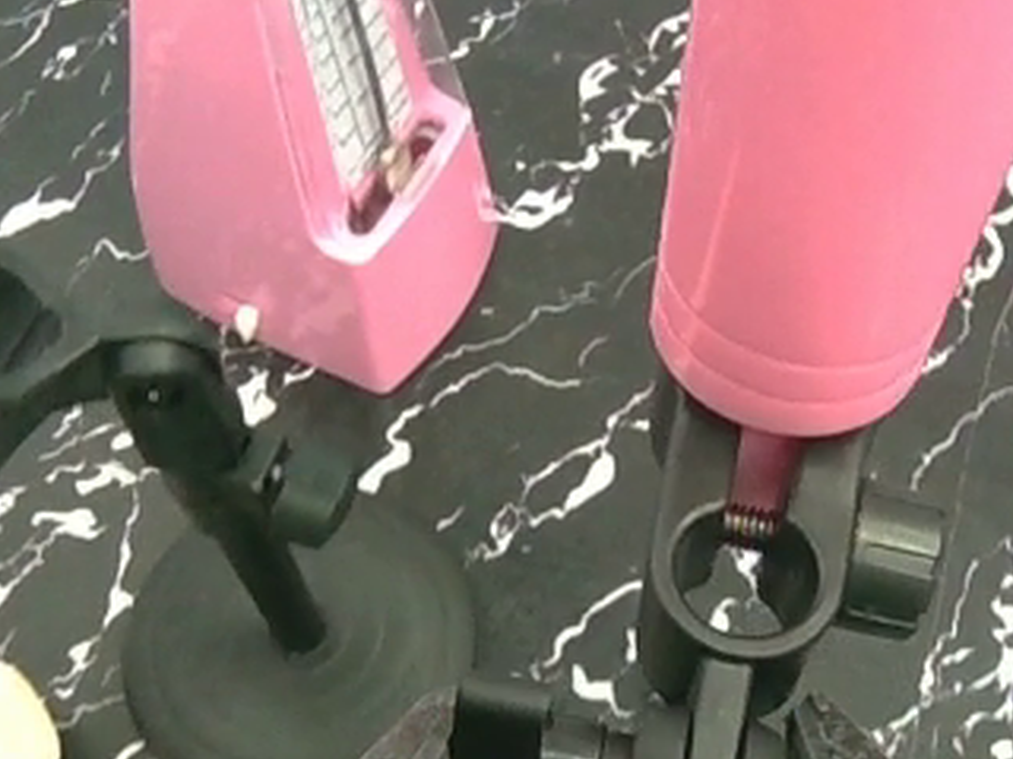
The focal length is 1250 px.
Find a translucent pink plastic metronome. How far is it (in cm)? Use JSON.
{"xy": [295, 77], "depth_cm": 35.6}
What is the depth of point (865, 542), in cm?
13.8
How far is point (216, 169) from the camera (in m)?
0.391
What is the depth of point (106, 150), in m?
0.490
